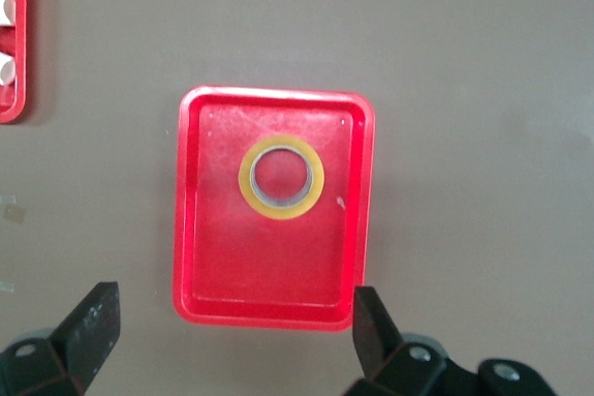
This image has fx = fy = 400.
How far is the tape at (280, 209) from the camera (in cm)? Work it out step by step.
Actual size: about 11.0 cm
Edges: (281, 135), (281, 219)
Size in pixels = 219 - 135 = 84 px
Distance from the camera = focal length * actual size / size in pixels = 400 * 11.0 / 84 = 52.4 cm
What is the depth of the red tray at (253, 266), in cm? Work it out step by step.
Actual size: about 33.0 cm
Edges: (266, 326), (278, 90)
Size in pixels = sqrt((278 - 266)^2 + (326 - 90)^2) = 236 px
Distance from the camera = focal length * actual size / size in pixels = 400 * 33.0 / 236 = 55.9 cm
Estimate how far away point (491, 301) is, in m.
0.580
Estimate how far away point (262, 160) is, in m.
0.571
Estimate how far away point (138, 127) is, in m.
0.575
